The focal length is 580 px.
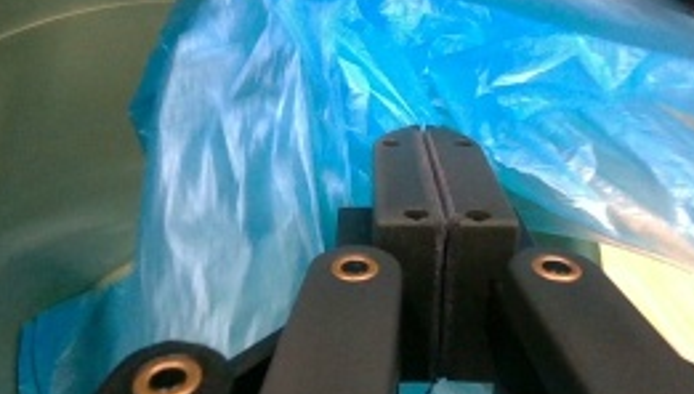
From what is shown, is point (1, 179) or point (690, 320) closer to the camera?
point (1, 179)

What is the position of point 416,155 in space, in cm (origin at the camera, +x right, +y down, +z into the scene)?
(1.2, -0.7, 9.8)

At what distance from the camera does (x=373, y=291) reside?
69 mm

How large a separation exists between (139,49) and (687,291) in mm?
378

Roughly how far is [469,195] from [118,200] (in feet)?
0.747

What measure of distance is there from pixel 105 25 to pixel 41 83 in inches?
1.25

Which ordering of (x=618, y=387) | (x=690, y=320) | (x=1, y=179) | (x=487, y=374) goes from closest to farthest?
(x=618, y=387) → (x=487, y=374) → (x=1, y=179) → (x=690, y=320)

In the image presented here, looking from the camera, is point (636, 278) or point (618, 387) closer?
point (618, 387)

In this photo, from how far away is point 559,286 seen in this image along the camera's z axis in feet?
0.224

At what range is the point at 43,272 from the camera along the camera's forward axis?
263mm

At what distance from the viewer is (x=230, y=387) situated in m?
0.057

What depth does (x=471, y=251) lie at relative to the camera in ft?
0.257

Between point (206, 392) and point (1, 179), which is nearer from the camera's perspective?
point (206, 392)

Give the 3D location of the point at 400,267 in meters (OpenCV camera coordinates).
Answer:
(0.007, 0.009, 0.073)

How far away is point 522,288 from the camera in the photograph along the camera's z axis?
2.70 inches

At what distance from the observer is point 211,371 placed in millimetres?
59

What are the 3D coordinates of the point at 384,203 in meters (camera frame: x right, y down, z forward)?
(0.005, 0.001, 0.083)

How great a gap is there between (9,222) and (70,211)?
2.8 cm

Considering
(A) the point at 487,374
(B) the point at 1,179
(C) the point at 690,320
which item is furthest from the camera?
(C) the point at 690,320

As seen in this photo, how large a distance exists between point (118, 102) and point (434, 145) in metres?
0.176

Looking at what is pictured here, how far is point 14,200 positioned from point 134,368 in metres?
0.202

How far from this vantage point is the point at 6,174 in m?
0.219

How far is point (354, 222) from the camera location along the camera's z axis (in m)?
0.092
